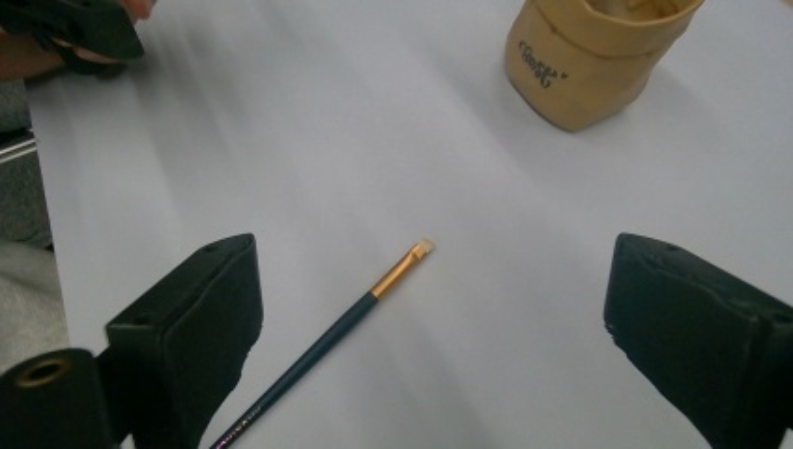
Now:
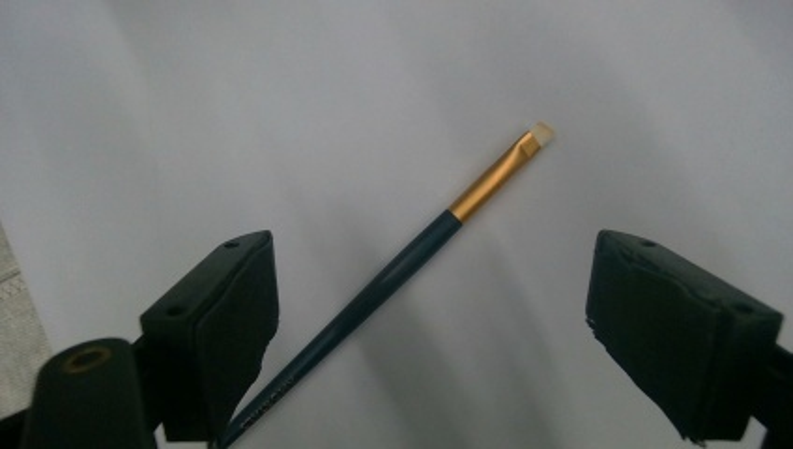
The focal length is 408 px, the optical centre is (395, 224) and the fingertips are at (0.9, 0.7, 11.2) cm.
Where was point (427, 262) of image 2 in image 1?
[357, 327]
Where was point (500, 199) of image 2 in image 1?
[403, 285]
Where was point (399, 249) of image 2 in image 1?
[338, 319]
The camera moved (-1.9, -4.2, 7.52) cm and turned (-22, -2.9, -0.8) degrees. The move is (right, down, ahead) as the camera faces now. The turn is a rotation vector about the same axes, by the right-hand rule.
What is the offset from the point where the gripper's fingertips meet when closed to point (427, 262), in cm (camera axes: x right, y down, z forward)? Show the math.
Same point in image 1: (357, 327)
Lens distortion: small
Without the rotation = (357, 327) rotated by (22, 2.9, 0.8) degrees = (378, 167)
Parallax in y = 167 - 262 = -95 px
Pixels from centre = 167 - 224 = -57 px
Depth = (focal length · move down - pixels from centre · move ahead) / parallax = (408 · (-4.2) - (-57) · 7.52) / (-95) = (-1713.6 - (-428.64)) / (-95) = -1284.96 / (-95) = 13.5 cm
Right of the camera = (x - centre x) · depth / focal length = (427 - 395) · 13.5 / 408 = 1.1 cm
Down from the camera = (y - centre y) · depth / focal length = (262 - 224) · 13.5 / 408 = 1.3 cm
From the fingertips = (right, down, depth) - fingertips = (1.1, 1.3, 13.5) - (0.9, 0.7, 11.2) = (0.2, 0.6, 2.3) cm
Would closing now pinch that exact spot? no
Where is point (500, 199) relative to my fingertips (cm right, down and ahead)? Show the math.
Same point in image 1: (403, 285)
Lens distortion: small
Without the rotation = (403, 285) rotated by (22, 2.9, 0.8) degrees = (425, 126)
Parallax in x = 425 - 500 = -75 px
Pixels from centre = 425 - 395 = 30 px
Depth = (focal length · move right - pixels from centre · move ahead) / parallax = (408 · (-1.9) - 30 · 7.52) / (-75) = (-775.2 - 225.6) / (-75) = -1000.8 / (-75) = 13.3 cm
Right of the camera = (x - centre x) · depth / focal length = (500 - 395) · 13.3 / 408 = 3.4 cm
Down from the camera = (y - centre y) · depth / focal length = (199 - 224) · 13.3 / 408 = -0.8 cm
From the fingertips = (right, down, depth) - fingertips = (3.4, -0.8, 13.3) - (0.9, 0.7, 11.2) = (2.5, -1.5, 2.1) cm
Would closing now pinch that exact spot? no
